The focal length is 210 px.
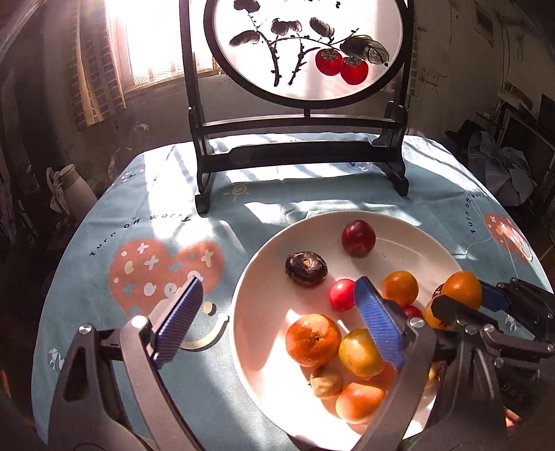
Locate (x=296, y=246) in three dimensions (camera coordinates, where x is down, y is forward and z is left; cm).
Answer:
(3.0, 23.7, -2.1)

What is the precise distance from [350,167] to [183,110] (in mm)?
783

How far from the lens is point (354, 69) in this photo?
24.2cm

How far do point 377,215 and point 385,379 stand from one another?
19.0cm

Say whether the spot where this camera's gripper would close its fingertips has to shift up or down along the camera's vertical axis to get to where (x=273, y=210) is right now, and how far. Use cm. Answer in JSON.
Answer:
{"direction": "up", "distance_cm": 4.9}

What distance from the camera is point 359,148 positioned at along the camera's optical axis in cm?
34.9

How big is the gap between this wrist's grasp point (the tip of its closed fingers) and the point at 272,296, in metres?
0.082

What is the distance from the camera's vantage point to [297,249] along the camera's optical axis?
0.780 ft

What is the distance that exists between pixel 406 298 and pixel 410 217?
0.176 meters

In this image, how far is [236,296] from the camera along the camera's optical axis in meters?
0.176

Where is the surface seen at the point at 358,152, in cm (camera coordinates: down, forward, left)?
(-12.2, 35.2, -14.5)

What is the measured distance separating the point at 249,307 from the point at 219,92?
0.885 metres

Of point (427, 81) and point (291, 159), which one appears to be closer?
point (291, 159)

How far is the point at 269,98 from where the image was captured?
0.291m

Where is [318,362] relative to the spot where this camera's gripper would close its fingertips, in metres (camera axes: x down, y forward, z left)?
(0.073, 0.003, -0.031)

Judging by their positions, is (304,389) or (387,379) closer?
(387,379)

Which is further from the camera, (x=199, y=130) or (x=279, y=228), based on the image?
(x=199, y=130)

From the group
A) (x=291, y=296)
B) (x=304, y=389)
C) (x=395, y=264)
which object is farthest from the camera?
(x=395, y=264)

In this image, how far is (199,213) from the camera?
30.8 centimetres

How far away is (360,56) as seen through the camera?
226 mm

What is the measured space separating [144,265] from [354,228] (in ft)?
0.833

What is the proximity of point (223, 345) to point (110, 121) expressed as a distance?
3.755 feet

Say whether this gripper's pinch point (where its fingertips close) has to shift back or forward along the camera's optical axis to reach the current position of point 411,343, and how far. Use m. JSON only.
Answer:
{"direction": "back", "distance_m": 0.069}

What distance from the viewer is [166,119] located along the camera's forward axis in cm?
80.2

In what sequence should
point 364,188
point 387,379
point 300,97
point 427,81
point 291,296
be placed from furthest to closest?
point 427,81
point 364,188
point 300,97
point 291,296
point 387,379

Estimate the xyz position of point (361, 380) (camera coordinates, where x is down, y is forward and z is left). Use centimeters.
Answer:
(12.8, 12.6, -6.7)

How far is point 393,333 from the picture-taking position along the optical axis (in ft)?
0.229
